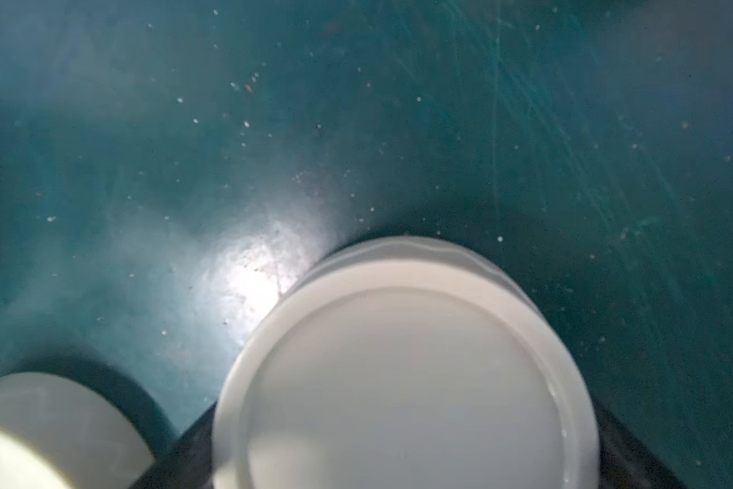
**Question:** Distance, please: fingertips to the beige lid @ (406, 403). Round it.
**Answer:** Close to 3 cm.

